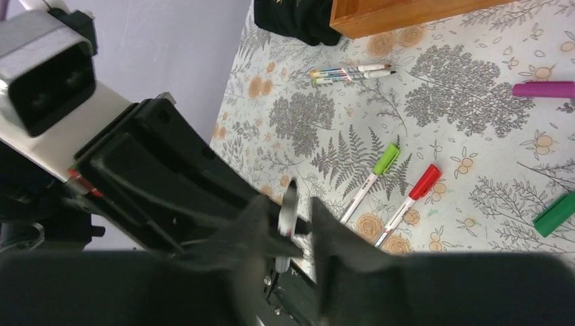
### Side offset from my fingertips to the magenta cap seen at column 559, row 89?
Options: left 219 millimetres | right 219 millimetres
right 219 millimetres

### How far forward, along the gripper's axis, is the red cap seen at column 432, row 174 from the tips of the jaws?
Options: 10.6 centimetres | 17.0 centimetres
10.6 centimetres

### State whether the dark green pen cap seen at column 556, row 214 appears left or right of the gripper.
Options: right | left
right

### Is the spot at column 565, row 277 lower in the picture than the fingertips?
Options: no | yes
yes

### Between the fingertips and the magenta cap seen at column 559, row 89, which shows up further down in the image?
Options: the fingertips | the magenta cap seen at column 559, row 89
the fingertips

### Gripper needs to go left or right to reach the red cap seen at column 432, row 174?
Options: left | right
right

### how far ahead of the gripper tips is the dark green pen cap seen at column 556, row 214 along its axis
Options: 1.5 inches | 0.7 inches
1.5 inches

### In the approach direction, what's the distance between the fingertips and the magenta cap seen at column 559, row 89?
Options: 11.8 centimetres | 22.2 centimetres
11.8 centimetres

